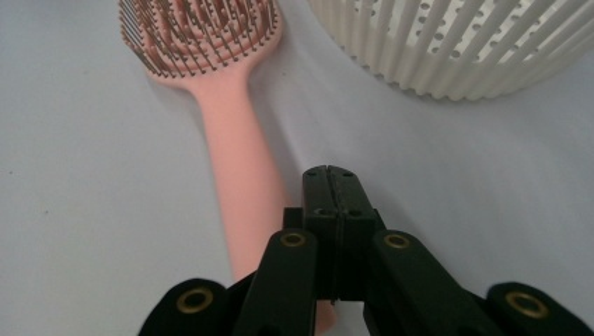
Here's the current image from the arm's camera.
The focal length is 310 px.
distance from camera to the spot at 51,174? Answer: 14.2 cm.
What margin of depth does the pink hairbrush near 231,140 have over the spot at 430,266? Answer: 5.4 cm.
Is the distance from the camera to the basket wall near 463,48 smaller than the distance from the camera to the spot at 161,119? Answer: Yes.
